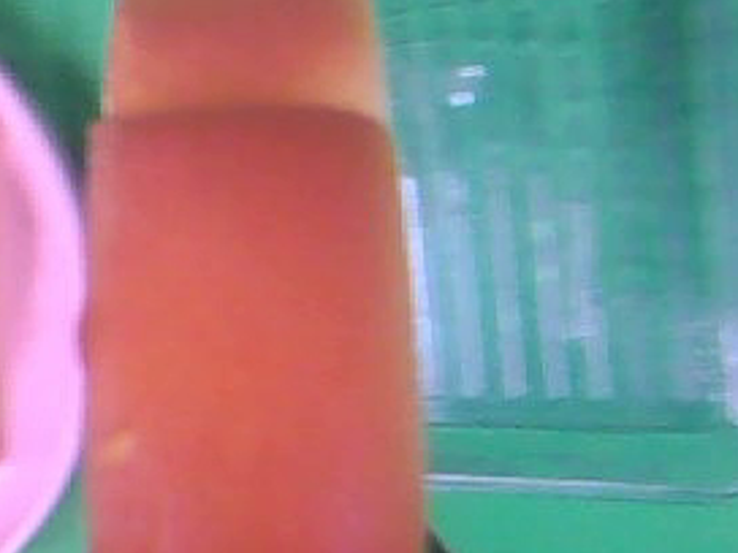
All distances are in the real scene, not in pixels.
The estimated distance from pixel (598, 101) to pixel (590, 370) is 2.7 inches.
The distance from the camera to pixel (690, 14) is 13.6 inches.
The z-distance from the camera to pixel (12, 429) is 15.4 inches.
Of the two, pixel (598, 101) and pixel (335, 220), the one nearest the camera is pixel (335, 220).
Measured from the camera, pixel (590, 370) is 14.1 inches away.
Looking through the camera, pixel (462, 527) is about 14.6 inches away.
